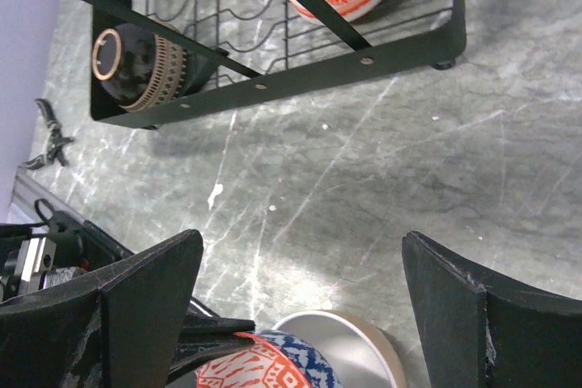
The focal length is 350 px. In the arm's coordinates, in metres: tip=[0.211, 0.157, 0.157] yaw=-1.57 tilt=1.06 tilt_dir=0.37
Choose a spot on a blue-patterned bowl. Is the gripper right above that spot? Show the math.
Blue-patterned bowl: pixel (295, 347)
Where the gripper would land: (412, 229)
Gap right in the image ≈ -0.038 m
Gap up in the image ≈ -0.067 m
Image right, in the arm's axes = (cos(yaw), sin(yaw)) = (cos(-1.57), sin(-1.57)) = (0.001, -1.000)
Image up, in the arm's axes = (-sin(yaw), cos(yaw)) = (1.000, 0.001)
Move = gap right × image right + gap up × image up = -0.038 × (0.001, -1.000) + (-0.067) × (1.000, 0.001) = (-0.067, 0.038) m
Target = tip + move = (0.211, 0.157) + (-0.067, 0.038) = (0.144, 0.195) m
Distance to move = √((-0.067)² + 0.038²) = 0.077 m
Lined up (within 0.02 m)? 0.077 ≥ 0.02, so no
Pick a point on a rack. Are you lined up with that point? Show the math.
Rack: pixel (274, 56)
Where the gripper would land: (412, 229)
Gap right in the image ≈ -0.137 m
Gap up in the image ≈ 0.174 m
Image right, in the arm's axes = (cos(yaw), sin(yaw)) = (cos(-1.57), sin(-1.57)) = (0.001, -1.000)
Image up, in the arm's axes = (-sin(yaw), cos(yaw)) = (1.000, 0.001)
Move = gap right × image right + gap up × image up = -0.137 × (0.001, -1.000) + 0.174 × (1.000, 0.001) = (0.174, 0.137) m
Target = tip + move = (0.211, 0.157) + (0.174, 0.137) = (0.385, 0.294) m
Distance to move = √(0.174² + 0.137²) = 0.221 m
Lined up (within 0.02 m)? 0.221 ≥ 0.02, so no
